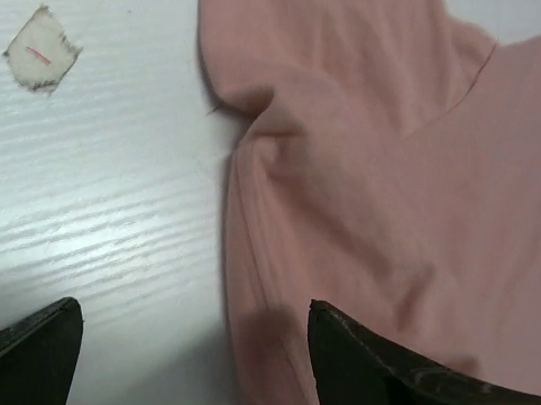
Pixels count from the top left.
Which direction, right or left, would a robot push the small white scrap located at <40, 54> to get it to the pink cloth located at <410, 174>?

right

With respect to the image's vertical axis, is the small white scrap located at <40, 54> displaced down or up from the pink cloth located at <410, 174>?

up

